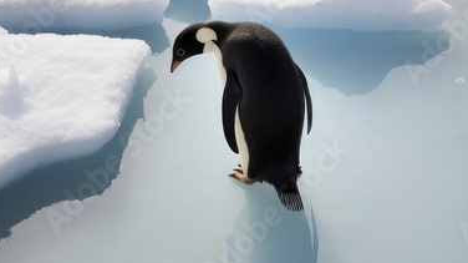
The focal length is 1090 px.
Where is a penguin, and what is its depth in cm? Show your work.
Location: (257, 100)
Opposite edges: (219, 20), (301, 210)
Span in pixels = √((301 - 219)² + (210 - 20)²) = 207 px
Physical span ≈ 57.6 cm
Depth = focal length × physical span / span in pixels = 1090 × 57.6 / 207 = 303.3 cm
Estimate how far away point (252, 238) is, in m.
3.036
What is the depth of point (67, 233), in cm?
306.0
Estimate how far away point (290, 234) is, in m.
3.041
